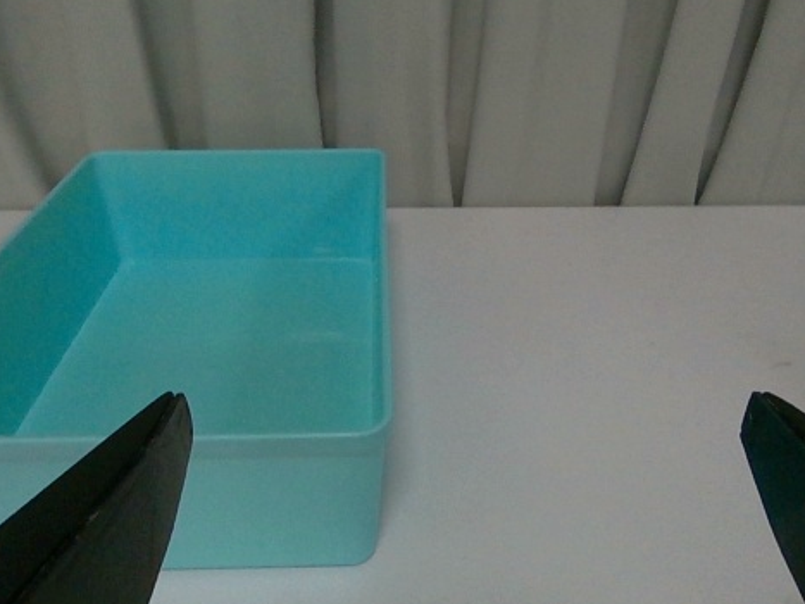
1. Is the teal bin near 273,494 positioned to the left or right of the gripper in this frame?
Left
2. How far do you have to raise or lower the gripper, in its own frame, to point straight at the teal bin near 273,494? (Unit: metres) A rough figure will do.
Down 0.17 metres
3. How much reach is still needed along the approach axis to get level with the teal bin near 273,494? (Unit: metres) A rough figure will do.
About 0.13 metres
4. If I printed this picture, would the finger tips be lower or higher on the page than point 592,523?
Higher
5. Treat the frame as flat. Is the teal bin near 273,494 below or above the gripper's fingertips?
Below
